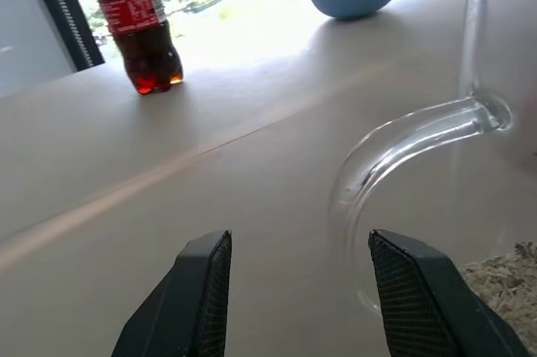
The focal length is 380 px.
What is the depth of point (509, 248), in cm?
15.1
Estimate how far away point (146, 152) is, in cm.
28.8
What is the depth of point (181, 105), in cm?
35.7
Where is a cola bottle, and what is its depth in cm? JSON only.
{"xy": [131, 5], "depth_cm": 34.3}
